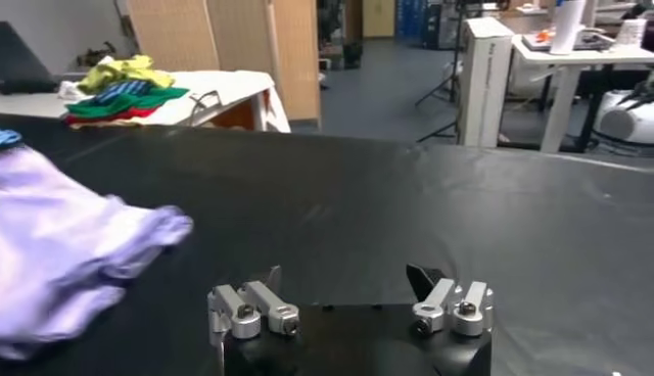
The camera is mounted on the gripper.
Q1. Depth check: is the spot at pixel column 105, row 19 in front of the spot at pixel column 562, row 192 from the camera's point of view? Answer yes or no.
A1. No

Q2. Along the viewing direction, how far away is the spot at pixel column 331, row 151? In millimeters, please. A rough figure will do. Use a full sentence.
A2. The distance from the camera to the spot at pixel column 331, row 151 is 626 mm.

Q3. distance from camera to the spot at pixel column 543, row 217? In millimeters, please. A rough figure will do. Use a full sentence.
A3. The spot at pixel column 543, row 217 has a depth from the camera of 418 mm.

Q4. What is the distance between the camera and the spot at pixel column 106, row 114? In millimeters, please. A rough figure will do. Use a full sentence.
A4. Judging by eye, the spot at pixel column 106, row 114 is 867 mm from the camera.

Q5. If you measured straight from the spot at pixel column 105, row 19 to the spot at pixel column 623, row 320 with a ruler, what would you get? In millimeters, please. A rough figure will do. Use a full sentence.
A5. Between the spot at pixel column 105, row 19 and the spot at pixel column 623, row 320, the distance is 4847 mm.

Q6. Say whether the spot at pixel column 119, row 246 is located less than 900 mm from the camera that shot this. Answer yes or no.
A6. Yes

Q7. I'd like the distance from the camera to the spot at pixel column 623, row 320. In millimeters, please. A rough figure will do. Use a full sentence.
A7. Judging by eye, the spot at pixel column 623, row 320 is 290 mm from the camera.

